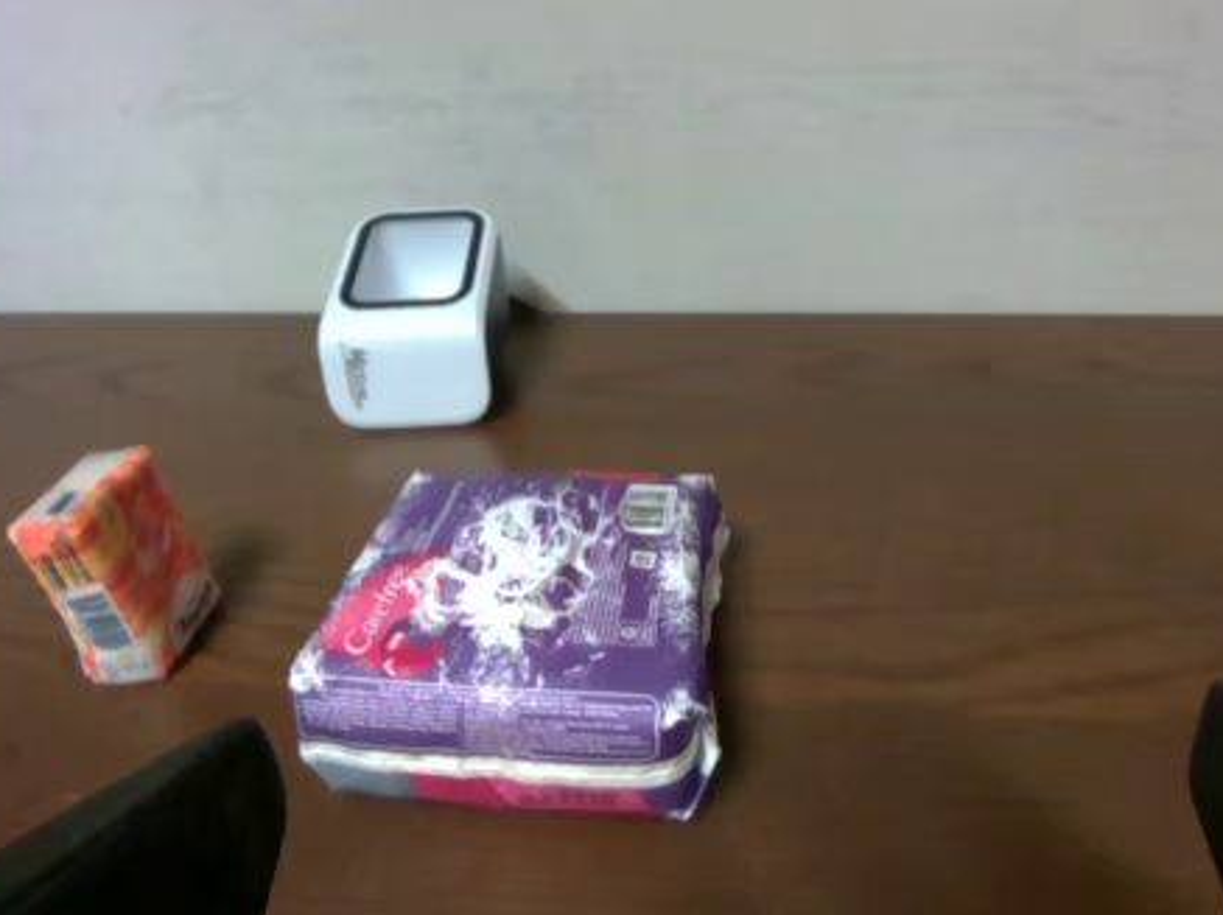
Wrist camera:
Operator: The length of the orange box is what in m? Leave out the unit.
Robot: 0.080
